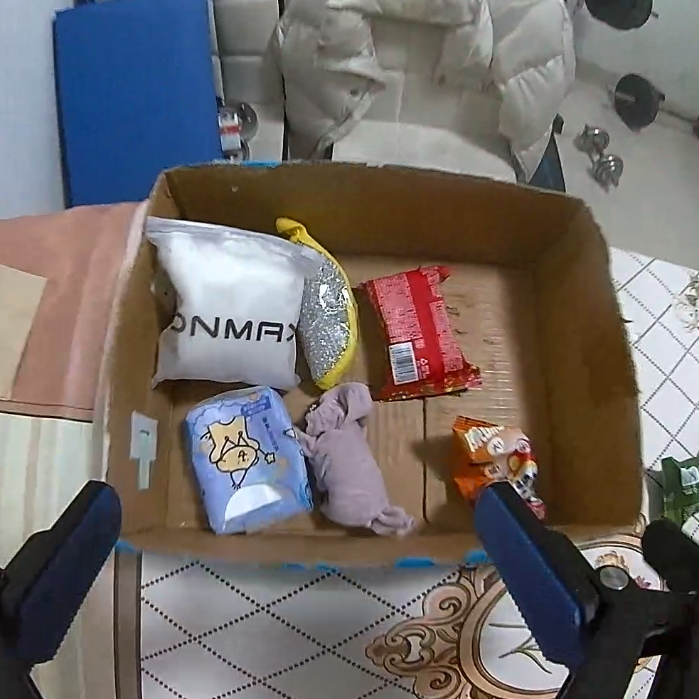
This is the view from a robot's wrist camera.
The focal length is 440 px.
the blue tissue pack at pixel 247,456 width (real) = 0.07 m
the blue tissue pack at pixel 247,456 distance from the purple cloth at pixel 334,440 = 0.06 m
